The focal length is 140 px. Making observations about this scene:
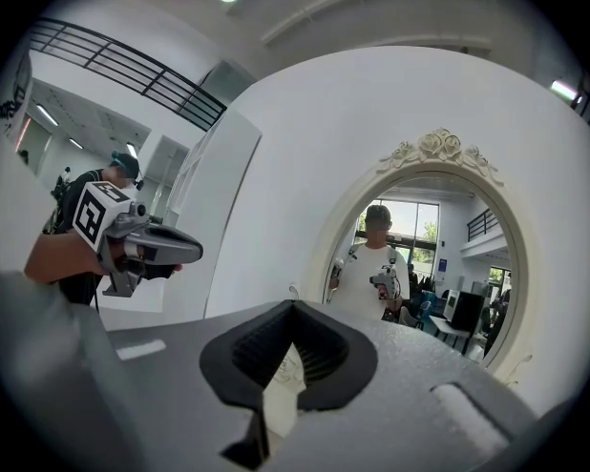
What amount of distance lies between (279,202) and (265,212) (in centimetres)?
7.4

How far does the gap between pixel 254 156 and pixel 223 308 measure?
32.13 inches

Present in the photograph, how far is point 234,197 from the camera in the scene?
28.72 inches

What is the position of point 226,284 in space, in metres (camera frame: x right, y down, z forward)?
(-0.326, 0.235, 0.635)

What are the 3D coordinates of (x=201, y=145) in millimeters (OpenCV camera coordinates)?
(-596, -578, 730)

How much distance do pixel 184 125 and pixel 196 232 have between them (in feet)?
7.45

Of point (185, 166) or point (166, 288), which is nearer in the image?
point (166, 288)

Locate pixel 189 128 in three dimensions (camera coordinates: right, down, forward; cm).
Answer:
(-165.1, -168.1, 161.3)

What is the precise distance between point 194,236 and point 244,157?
0.50 metres

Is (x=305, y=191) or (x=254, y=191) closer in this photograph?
(x=305, y=191)

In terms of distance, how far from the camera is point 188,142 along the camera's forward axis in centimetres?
168.6

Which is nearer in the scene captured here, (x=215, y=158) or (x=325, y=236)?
(x=325, y=236)

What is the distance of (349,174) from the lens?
0.37m

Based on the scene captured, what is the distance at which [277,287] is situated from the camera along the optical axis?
454mm

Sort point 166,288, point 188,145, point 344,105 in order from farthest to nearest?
point 188,145
point 166,288
point 344,105

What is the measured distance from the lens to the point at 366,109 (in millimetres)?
364

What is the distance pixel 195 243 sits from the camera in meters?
0.19

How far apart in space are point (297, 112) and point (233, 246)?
29.14 inches

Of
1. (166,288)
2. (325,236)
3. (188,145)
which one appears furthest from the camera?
(188,145)

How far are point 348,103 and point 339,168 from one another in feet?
1.04

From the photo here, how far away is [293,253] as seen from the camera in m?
0.44

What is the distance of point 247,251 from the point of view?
58.2 cm

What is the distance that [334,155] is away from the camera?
1.341 ft
